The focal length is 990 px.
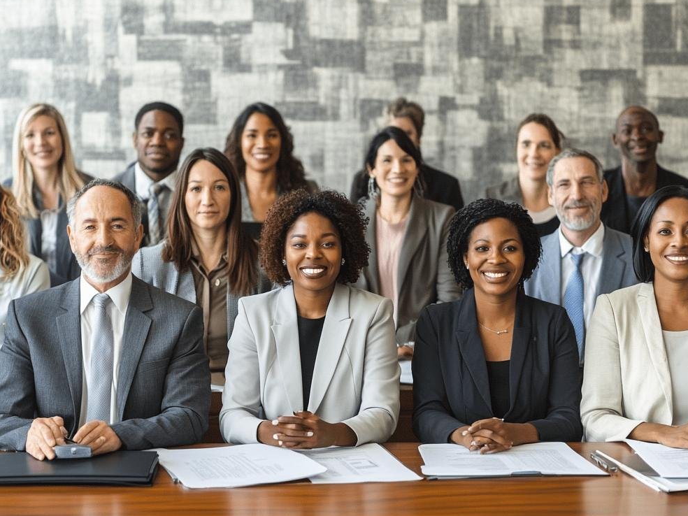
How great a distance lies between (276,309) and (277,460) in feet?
2.57

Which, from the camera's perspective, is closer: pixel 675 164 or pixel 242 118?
pixel 242 118

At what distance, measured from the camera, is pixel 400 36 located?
712 cm

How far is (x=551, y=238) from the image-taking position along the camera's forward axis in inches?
171

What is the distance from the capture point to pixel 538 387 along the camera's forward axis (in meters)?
3.21

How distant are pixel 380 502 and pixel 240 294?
6.12 ft

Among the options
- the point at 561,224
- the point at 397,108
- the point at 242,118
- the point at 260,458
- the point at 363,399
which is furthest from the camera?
the point at 397,108

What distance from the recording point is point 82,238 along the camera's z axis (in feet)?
10.2

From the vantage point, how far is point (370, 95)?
7.14 m

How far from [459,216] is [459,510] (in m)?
1.42

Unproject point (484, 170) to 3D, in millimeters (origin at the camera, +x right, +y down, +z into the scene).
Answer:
(1028, -635, 7240)

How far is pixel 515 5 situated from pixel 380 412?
190 inches

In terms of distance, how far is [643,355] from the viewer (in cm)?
314

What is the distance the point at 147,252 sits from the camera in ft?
13.8

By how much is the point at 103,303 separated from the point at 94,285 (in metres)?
0.07

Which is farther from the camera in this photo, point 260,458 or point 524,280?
point 524,280

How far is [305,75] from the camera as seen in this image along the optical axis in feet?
23.3

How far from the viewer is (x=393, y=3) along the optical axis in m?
7.12

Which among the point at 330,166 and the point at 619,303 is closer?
the point at 619,303

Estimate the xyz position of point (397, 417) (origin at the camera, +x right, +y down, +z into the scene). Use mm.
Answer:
(169, 502, 3118)

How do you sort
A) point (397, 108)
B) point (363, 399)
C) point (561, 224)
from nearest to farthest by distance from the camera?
point (363, 399) < point (561, 224) < point (397, 108)

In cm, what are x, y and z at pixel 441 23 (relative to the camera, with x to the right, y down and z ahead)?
(70, -168, 713)

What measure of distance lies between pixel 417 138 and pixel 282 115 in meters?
1.12
